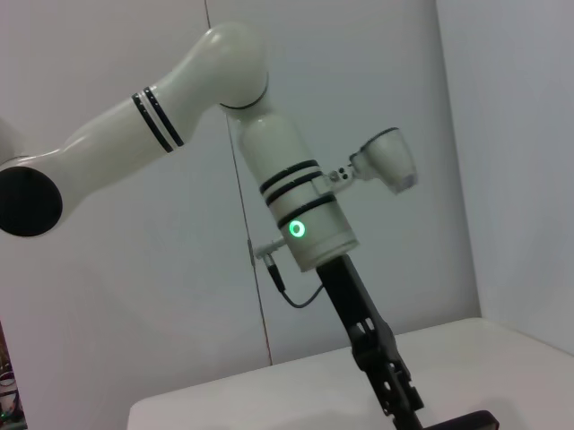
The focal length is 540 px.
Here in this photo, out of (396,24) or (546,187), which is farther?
(396,24)

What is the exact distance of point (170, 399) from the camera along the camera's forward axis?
2.589ft

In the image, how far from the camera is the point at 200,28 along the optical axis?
845 millimetres

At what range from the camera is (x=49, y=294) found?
838 millimetres

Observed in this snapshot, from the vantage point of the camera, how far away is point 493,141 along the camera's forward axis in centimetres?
79.0

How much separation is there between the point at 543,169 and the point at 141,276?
1.972 feet

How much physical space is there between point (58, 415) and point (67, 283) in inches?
8.19

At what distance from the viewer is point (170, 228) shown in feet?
2.813

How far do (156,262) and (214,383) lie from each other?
0.208 metres

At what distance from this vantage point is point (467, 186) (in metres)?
0.867

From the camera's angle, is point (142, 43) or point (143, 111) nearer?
point (143, 111)

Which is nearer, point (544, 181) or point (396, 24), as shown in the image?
point (544, 181)

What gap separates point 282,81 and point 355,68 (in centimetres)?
12.2

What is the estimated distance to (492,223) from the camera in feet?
2.699

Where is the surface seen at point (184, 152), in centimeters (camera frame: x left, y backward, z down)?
(17.0, -85.1, -10.0)

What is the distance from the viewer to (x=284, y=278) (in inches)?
34.96

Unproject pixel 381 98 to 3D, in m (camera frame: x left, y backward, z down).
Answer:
(-0.145, -0.891, -0.194)

